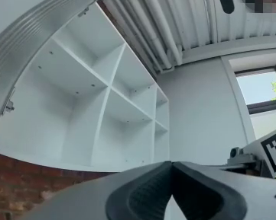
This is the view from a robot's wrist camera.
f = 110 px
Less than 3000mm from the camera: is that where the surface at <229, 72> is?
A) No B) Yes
B
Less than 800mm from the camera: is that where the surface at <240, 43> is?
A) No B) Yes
A
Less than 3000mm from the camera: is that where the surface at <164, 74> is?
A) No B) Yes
B
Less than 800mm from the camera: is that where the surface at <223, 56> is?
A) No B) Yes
A
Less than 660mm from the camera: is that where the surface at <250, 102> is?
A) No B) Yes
A
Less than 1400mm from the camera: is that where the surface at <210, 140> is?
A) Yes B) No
A
